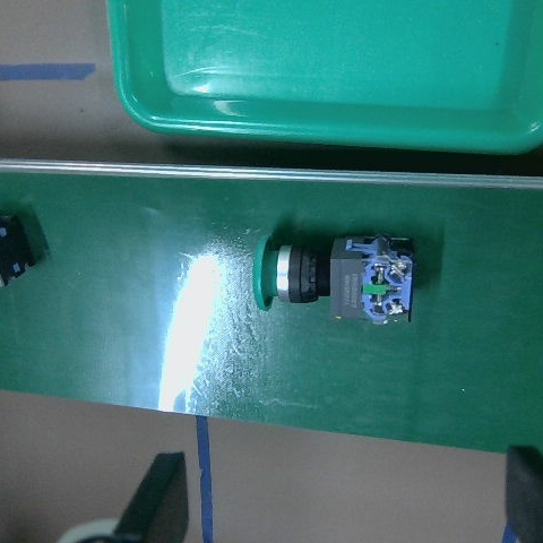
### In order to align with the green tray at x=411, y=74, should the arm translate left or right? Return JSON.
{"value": "right"}

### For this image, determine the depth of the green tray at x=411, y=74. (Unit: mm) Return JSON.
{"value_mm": 295}

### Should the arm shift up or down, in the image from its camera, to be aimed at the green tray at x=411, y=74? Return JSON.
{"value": "up"}

